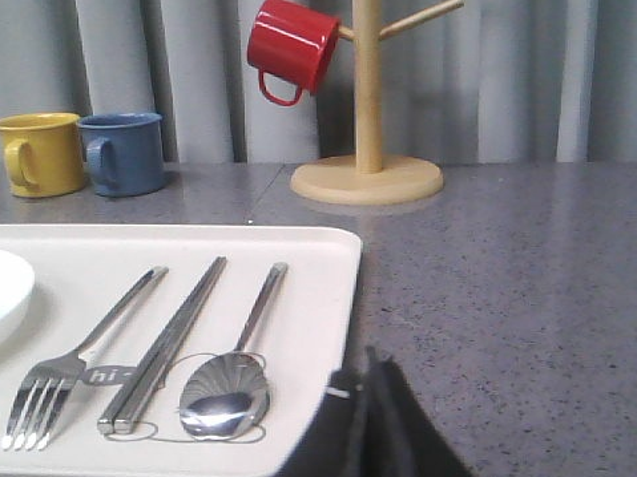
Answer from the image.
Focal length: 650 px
From where the picture was taken, the spoon seen at (234, 387) is about 30cm away.
Along the camera's viewing axis, the knife seen at (176, 334) is 36cm out.
In the comparison between the surface at (250, 235) and the fork seen at (75, 364), the closer to the camera is the fork seen at (75, 364).
From the look of it, the surface at (310, 231) is 48cm from the camera.
When the surface at (515, 437) and the surface at (635, 287) are compared by distance to the camera, the closer is the surface at (515, 437).
Between the surface at (589, 379) and the surface at (559, 262), the one that lies farther from the camera is the surface at (559, 262).
From the lens, the surface at (470, 247) is about 47cm away.
